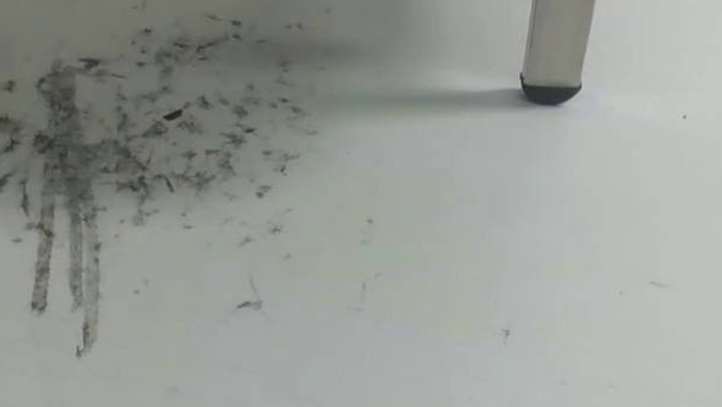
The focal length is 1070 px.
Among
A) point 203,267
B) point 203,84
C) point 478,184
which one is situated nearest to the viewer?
point 203,267

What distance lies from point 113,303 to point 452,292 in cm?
10.0

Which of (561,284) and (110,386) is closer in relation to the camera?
(110,386)

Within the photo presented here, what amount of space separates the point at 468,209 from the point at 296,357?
0.087m

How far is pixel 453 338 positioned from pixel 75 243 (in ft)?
0.393

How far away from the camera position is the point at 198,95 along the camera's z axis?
1.308 feet

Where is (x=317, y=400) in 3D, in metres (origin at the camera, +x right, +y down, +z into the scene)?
(-0.012, 0.053, 0.285)

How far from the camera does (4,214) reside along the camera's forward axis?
34.1 cm

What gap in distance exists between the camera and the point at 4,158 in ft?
1.192

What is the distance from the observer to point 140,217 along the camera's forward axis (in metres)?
0.342

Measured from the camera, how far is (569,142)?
0.384 meters

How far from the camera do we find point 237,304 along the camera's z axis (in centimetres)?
31.3

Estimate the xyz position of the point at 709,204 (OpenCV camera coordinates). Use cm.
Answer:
(11.5, 0.1, 35.8)

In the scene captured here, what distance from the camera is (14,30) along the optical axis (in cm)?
42.9

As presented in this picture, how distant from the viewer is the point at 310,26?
44.0 cm

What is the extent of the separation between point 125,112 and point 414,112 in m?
0.104

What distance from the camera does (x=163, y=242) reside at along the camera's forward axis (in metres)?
0.333

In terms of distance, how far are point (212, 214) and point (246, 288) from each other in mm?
37

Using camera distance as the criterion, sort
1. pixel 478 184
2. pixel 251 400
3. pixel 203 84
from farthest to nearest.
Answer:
pixel 203 84
pixel 478 184
pixel 251 400

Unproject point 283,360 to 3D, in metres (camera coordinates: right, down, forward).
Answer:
(-0.021, 0.043, 0.296)

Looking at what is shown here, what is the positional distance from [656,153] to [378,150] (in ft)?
0.319

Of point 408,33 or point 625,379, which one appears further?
point 408,33

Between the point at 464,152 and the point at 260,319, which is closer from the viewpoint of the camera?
the point at 260,319
